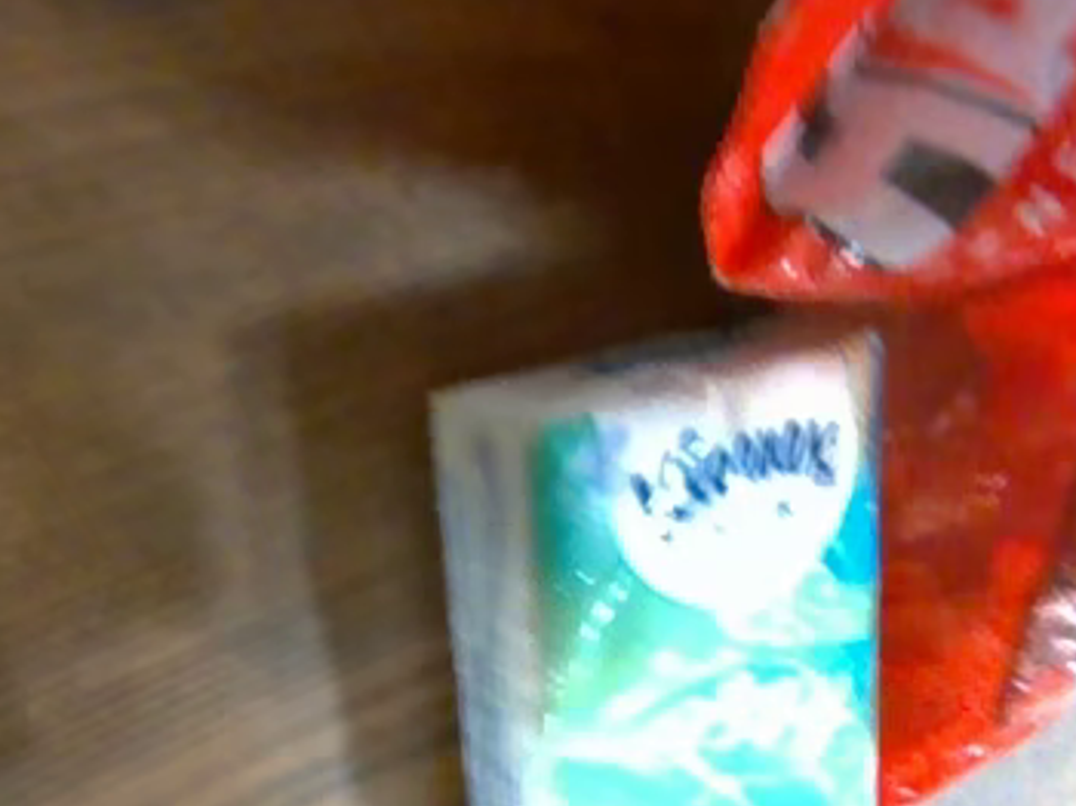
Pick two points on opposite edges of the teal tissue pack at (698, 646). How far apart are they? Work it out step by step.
Actual size ~ 5.1 cm
Opposite edges: (455, 671), (874, 629)
Size in the image = sqrt((874 - 455)**2 + (671 - 629)**2) = 421 px
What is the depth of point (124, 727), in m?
0.110
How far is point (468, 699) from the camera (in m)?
0.121
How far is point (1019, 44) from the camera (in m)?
0.085
